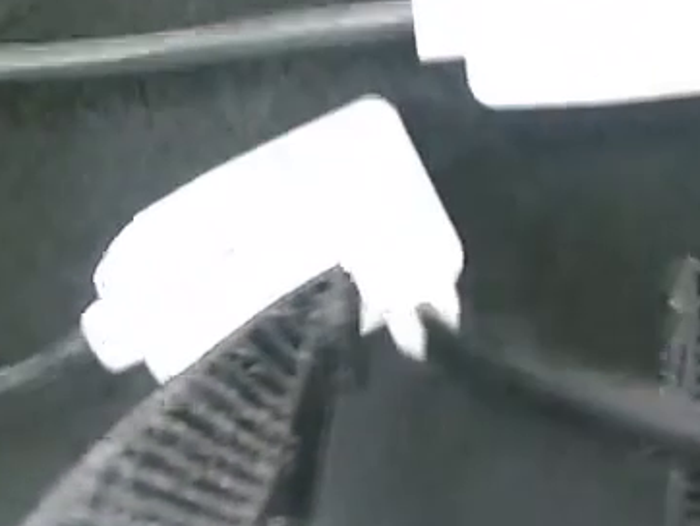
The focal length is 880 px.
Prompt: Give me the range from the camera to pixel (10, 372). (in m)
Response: Somewhere near 0.167 metres.

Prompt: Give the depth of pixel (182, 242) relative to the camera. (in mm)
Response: 137 millimetres.

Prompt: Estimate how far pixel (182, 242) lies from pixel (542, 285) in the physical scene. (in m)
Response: ~0.061 metres

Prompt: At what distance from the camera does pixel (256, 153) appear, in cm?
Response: Roughly 14.2 centimetres from the viewpoint.

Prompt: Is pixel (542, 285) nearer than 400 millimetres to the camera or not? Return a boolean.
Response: true

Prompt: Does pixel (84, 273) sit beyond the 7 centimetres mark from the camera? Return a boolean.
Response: true

